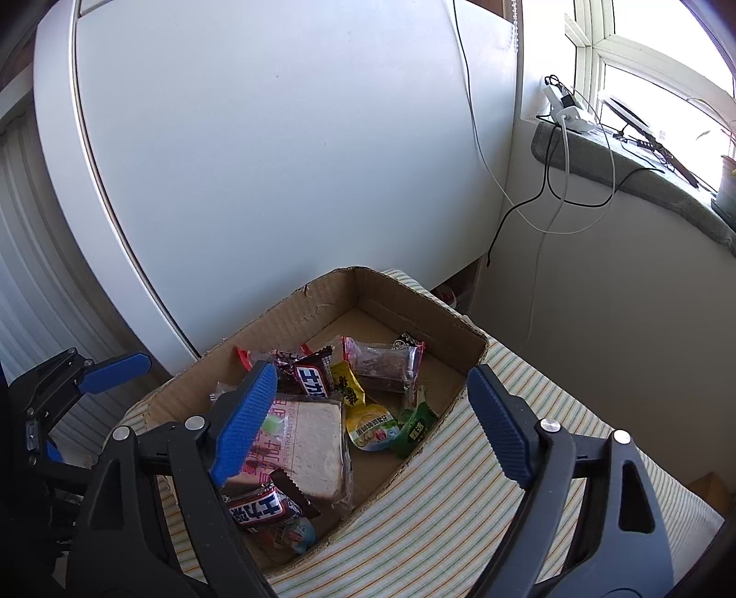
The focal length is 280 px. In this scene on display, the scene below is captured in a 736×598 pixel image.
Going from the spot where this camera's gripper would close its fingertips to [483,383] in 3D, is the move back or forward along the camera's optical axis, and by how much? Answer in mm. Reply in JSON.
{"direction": "back", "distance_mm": 33}

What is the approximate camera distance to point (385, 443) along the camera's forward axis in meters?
0.198

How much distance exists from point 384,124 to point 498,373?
293 millimetres

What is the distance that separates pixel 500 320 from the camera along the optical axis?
2.115 ft

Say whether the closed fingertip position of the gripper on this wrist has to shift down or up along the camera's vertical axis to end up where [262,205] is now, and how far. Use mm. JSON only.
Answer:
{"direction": "up", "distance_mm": 118}

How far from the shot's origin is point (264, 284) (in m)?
0.296

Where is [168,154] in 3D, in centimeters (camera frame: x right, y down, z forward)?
(-16.1, -10.9, 16.4)

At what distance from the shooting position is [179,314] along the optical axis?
24.1 cm

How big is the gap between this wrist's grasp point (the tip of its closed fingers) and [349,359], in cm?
10.7

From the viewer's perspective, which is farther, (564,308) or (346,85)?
(564,308)

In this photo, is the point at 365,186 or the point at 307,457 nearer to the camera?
the point at 307,457

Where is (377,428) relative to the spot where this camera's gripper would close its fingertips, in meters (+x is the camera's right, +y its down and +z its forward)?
(0.005, 0.071, 0.075)

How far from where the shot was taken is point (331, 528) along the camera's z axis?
152 millimetres

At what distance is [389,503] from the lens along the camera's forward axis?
17.5 centimetres

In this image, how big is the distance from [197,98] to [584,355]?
733 millimetres

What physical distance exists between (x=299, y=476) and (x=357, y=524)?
0.062m

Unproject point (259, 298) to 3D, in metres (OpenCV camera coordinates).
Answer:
(-0.124, 0.008, 0.301)

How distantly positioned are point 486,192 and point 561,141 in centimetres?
18.3

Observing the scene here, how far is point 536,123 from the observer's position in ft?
1.305

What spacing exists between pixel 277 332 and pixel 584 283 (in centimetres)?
52.6

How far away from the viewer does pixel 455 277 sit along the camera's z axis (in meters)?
0.694

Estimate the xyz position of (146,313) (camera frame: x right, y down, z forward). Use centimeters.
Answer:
(-21.3, 2.1, 20.8)

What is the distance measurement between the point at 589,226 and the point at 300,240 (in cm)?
47.6

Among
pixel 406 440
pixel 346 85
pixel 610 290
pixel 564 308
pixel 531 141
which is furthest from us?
pixel 564 308

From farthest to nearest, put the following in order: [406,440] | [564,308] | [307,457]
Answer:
1. [564,308]
2. [406,440]
3. [307,457]

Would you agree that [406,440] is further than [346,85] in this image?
No

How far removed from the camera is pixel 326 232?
316 mm
